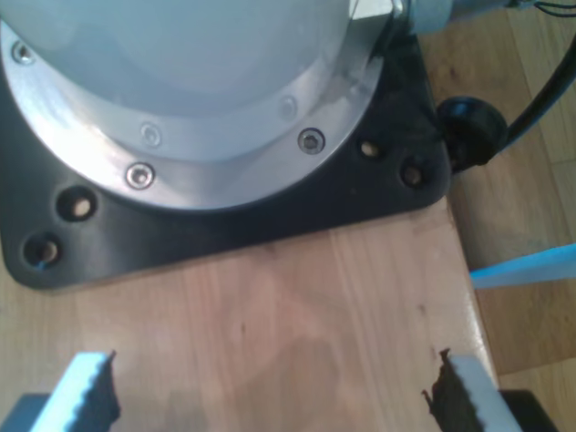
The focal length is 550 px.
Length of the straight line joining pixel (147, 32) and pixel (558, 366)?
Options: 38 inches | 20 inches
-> 38 inches
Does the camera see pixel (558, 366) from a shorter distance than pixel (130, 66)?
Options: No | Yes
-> No
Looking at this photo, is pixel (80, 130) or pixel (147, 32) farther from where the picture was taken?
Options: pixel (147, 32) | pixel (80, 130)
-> pixel (80, 130)
